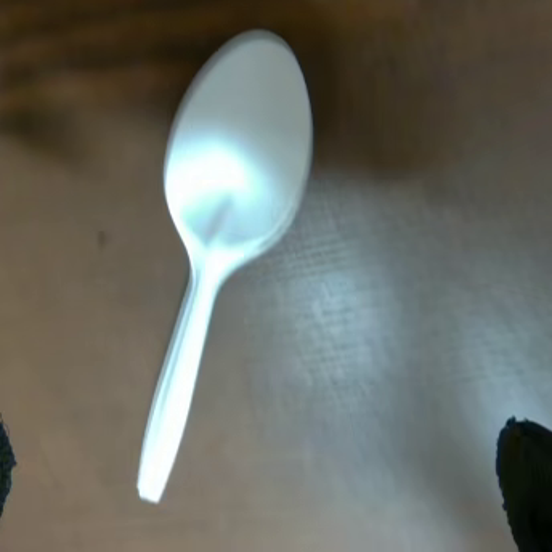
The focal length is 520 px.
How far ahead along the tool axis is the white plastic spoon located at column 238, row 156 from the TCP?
8 centimetres

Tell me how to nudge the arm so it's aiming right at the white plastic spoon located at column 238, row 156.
0 centimetres to the left; 3 centimetres up

